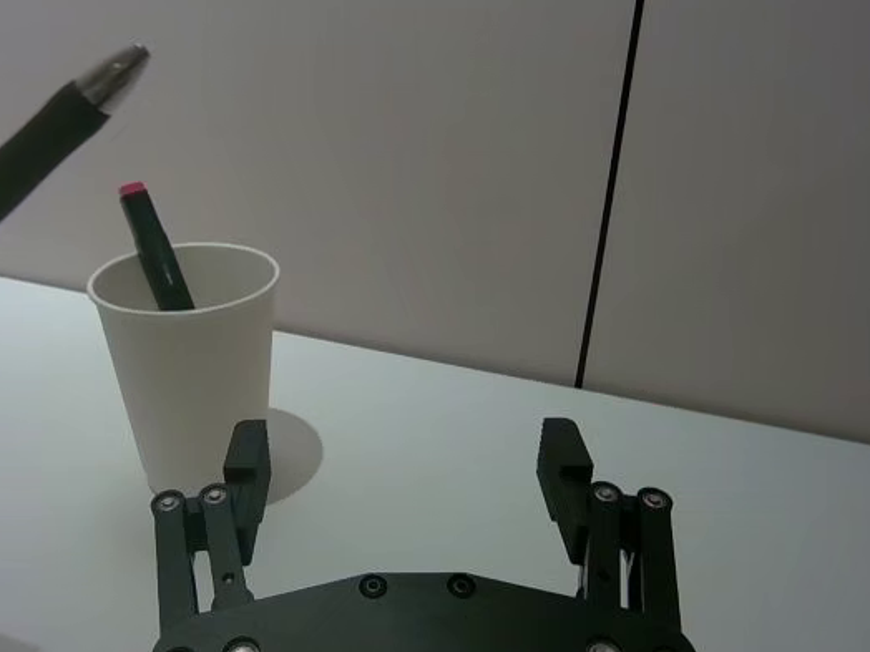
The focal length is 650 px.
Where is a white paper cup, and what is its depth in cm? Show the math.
Pixel: (191, 367)
Endpoints: (121, 386), (271, 338)
Size in pixels = √((271 − 121)² + (386 − 338)²) = 157 px
True size ≈ 7.1 cm
Depth = focal length × true size / size in pixels = 650 × 7.1 / 157 = 29.4 cm
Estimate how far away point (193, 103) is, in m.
0.47
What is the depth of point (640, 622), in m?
0.12
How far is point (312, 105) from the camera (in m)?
0.43
